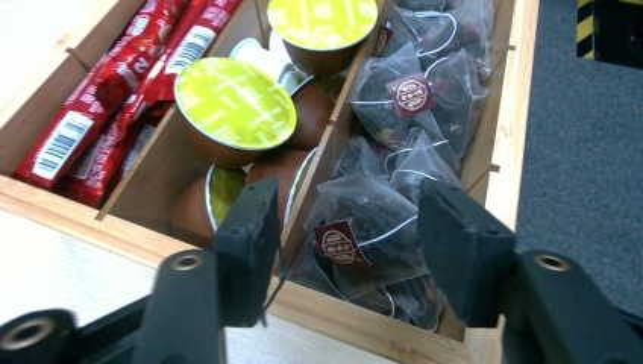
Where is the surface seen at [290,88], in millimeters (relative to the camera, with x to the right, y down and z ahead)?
(-17, -52, 185)

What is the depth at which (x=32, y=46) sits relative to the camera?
0.27 meters

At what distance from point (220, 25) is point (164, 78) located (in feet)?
0.14

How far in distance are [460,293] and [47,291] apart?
22.1 centimetres

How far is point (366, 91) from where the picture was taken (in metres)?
0.16

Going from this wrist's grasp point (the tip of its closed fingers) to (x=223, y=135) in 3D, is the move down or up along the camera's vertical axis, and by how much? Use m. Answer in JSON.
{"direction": "up", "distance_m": 0.024}

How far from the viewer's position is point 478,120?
0.16 meters

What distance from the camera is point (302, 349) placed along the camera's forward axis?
0.558 feet

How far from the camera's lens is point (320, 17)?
0.15 metres

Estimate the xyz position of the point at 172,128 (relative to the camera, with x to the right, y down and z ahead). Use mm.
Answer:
(-67, -24, 147)

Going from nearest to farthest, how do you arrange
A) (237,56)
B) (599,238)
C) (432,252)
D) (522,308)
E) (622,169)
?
(522,308)
(432,252)
(237,56)
(599,238)
(622,169)

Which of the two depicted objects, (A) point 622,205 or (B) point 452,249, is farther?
(A) point 622,205

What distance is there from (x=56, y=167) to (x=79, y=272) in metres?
0.07

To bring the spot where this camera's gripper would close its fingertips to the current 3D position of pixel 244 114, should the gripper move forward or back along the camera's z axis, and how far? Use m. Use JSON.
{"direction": "forward", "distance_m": 0.026}

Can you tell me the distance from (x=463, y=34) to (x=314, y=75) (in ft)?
0.29

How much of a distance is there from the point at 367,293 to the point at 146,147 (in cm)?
11.0

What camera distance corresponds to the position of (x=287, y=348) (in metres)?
0.17

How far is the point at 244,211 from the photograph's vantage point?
0.265 ft

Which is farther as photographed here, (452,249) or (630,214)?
(630,214)

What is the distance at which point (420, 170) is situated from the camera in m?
0.15

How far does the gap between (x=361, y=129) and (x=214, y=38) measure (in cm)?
9.2

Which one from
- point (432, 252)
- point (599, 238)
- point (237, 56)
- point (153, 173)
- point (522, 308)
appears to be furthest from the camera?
point (599, 238)

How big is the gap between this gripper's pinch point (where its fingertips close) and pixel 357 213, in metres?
0.01

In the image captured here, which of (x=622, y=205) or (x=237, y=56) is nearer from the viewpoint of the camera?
(x=237, y=56)

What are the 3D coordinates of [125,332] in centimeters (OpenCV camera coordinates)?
(-3.6, 2.8, 6.0)

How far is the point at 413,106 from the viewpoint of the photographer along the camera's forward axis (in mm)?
164

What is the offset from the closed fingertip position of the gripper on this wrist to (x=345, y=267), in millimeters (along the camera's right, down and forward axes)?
(1, 28, 20)
